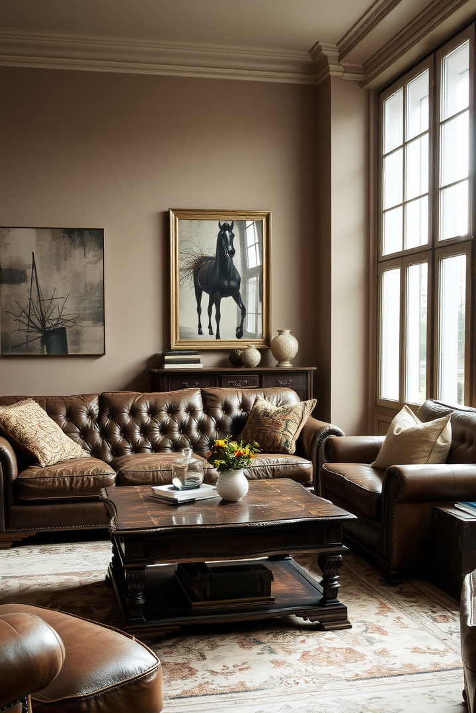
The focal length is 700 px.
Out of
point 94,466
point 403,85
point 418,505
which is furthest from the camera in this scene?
point 403,85

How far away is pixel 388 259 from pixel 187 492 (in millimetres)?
3203

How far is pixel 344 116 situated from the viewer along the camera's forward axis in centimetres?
596

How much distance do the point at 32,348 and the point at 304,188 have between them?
2701 mm

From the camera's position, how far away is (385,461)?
13.9ft

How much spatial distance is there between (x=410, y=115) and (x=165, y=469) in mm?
3309

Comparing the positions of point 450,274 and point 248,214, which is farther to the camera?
point 248,214

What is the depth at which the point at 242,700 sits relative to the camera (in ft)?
7.92

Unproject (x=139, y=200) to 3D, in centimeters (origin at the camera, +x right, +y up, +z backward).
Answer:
(-82, 129, -582)

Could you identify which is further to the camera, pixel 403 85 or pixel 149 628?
pixel 403 85

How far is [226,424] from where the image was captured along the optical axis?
536cm

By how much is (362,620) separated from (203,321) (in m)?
3.26

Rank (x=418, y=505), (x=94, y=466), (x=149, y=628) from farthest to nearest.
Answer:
1. (x=94, y=466)
2. (x=418, y=505)
3. (x=149, y=628)

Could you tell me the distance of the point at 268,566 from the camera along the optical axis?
3.59m

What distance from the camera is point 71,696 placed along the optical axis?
1529 millimetres

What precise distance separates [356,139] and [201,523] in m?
4.12

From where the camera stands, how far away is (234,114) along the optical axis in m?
6.02

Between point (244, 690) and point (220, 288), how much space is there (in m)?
3.93

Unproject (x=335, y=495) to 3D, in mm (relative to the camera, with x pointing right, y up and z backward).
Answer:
(616, -883, -4438)

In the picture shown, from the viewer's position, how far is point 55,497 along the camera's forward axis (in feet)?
14.4

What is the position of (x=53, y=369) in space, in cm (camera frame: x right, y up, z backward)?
(-151, -11, -568)

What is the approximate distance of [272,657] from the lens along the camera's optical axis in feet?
9.06

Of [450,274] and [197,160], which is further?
[197,160]
